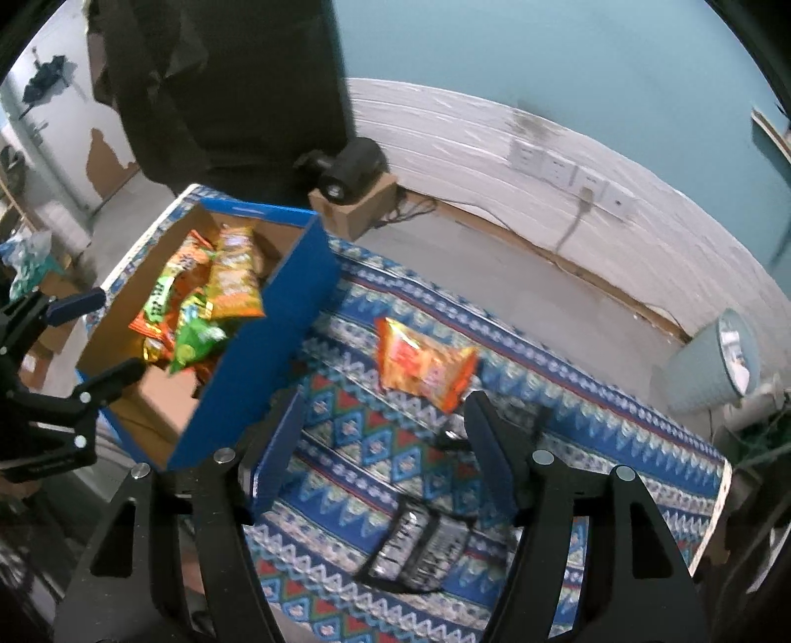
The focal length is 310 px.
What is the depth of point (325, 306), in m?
0.375
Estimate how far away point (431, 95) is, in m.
0.616
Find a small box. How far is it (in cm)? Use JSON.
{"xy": [356, 212], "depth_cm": 84.3}
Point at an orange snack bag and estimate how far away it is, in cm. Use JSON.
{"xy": [424, 363], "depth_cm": 26.2}
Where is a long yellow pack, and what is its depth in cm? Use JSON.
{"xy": [232, 282], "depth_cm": 22.3}
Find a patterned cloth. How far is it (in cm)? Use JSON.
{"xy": [568, 425], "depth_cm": 27.5}
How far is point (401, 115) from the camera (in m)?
0.718
